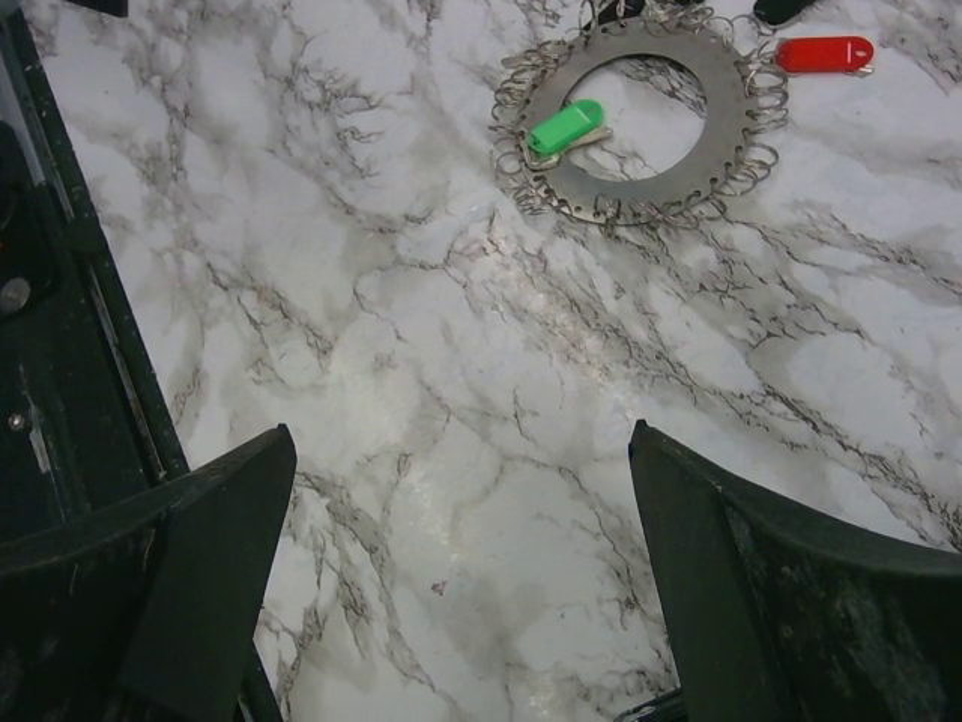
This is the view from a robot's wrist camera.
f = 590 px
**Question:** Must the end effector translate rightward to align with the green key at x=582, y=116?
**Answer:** Yes

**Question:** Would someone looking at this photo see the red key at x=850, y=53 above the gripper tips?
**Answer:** Yes.

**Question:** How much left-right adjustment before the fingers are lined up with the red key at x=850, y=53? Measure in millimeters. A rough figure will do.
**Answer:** To be in line with the red key at x=850, y=53, the fingertips should slide 209 millimetres to the right.

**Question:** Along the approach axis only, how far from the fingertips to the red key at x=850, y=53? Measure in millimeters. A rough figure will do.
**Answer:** To be level with the red key at x=850, y=53, the gripper must still advance 255 millimetres.

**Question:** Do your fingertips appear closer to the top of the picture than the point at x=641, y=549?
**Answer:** Yes.

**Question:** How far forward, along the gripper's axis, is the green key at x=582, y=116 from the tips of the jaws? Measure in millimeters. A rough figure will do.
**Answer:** Only counting the approach direction, the green key at x=582, y=116 is forward of the fingertip plane by 259 millimetres.

